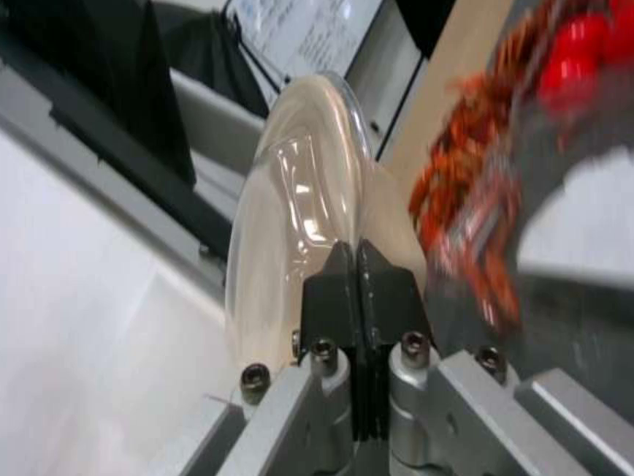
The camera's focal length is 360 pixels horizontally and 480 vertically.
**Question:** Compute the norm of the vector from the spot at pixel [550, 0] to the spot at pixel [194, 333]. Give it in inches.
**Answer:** approximately 18.4 inches

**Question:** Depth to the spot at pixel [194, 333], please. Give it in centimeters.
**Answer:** approximately 48.3 centimeters

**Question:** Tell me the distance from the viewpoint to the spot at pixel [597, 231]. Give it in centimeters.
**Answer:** approximately 15.0 centimeters

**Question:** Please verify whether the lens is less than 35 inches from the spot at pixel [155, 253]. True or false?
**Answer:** true

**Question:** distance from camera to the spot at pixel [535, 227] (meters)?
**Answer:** approximately 0.184 meters

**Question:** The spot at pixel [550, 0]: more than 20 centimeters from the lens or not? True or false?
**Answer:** true

